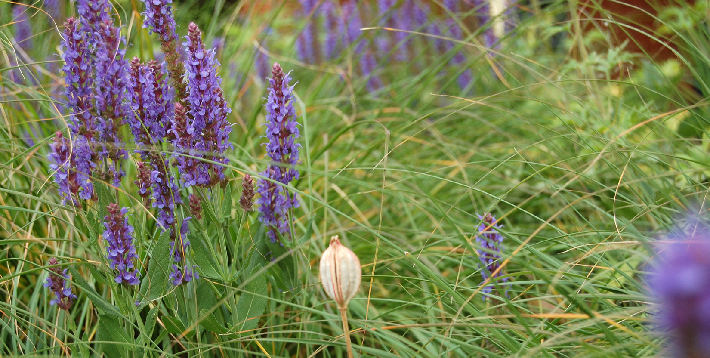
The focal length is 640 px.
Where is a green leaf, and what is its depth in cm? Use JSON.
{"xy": [158, 268], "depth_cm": 46.6}
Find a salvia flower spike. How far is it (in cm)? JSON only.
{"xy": [60, 286], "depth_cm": 46.7}
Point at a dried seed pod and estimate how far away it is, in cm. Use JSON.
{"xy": [340, 273], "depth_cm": 38.6}
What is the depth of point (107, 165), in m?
0.485
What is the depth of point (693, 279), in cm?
25.1
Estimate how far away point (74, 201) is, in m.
0.482
